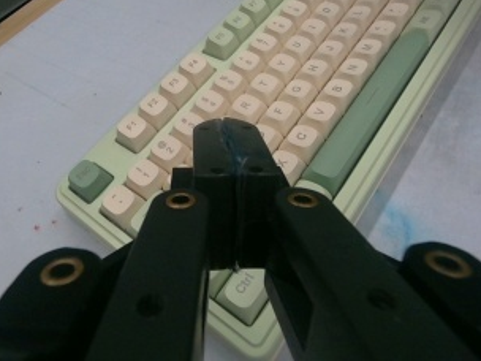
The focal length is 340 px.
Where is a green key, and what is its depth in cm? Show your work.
Pixel: (90, 179)
Edges: (75, 192), (101, 166)
Size in pixels = √((101 − 75)² + (192 − 166)²) = 37 px
Physical size ≈ 1.9 cm
Distance from the camera = focal length × physical size ÷ size in pixels = 340 × 1.9 ÷ 37 = 17.5 cm
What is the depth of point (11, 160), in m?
0.261
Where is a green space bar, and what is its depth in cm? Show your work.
Pixel: (336, 159)
Edges: (356, 99), (383, 118)
Size in pixels = √((383 − 356)² + (118 − 99)²) = 33 px
Physical size ≈ 1.7 cm
Distance from the camera = focal length × physical size ÷ size in pixels = 340 × 1.7 ÷ 33 = 17.5 cm
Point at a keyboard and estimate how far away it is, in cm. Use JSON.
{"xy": [318, 64], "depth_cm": 20.0}
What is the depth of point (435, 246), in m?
0.066
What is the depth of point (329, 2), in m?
0.230
